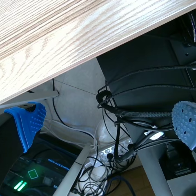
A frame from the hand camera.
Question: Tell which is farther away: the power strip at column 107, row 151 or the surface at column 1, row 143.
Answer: The farther one is the power strip at column 107, row 151.

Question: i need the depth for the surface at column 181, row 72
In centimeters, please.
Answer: 33.2 cm, roughly.

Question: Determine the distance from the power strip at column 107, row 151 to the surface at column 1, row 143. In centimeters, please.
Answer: Looks like 78.6 cm.

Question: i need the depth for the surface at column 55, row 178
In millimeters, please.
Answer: The depth is 698 mm.

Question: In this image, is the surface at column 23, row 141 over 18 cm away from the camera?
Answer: no

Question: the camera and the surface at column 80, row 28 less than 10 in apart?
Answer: yes

